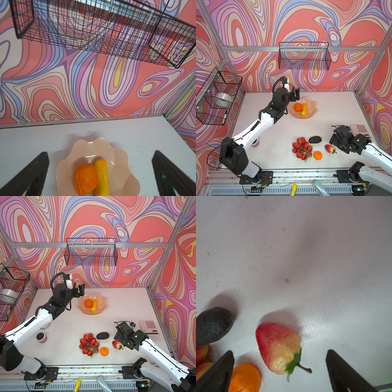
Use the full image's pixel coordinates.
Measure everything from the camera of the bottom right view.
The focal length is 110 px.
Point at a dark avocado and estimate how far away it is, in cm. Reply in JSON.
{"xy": [211, 325], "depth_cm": 16.1}
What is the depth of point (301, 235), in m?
0.154
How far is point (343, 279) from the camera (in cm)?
14.8
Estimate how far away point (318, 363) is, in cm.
17.4
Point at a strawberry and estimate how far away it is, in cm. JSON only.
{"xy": [277, 345], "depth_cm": 13.7}
